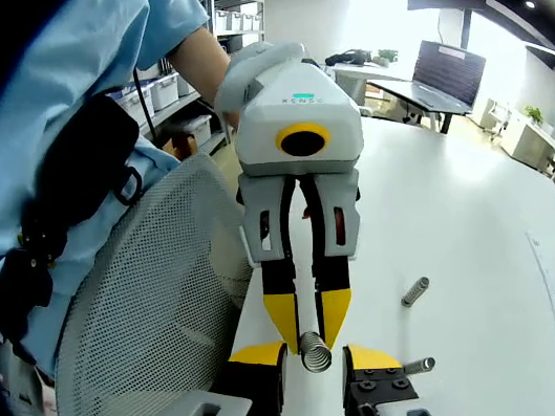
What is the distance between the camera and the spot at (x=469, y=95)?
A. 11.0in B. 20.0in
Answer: B
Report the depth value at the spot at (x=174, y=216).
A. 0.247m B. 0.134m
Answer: A
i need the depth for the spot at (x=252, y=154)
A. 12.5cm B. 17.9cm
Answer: A
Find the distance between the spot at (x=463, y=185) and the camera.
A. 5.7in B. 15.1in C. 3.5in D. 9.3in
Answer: B
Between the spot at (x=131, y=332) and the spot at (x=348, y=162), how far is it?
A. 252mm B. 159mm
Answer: A
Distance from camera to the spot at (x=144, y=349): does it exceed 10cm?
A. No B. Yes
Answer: B
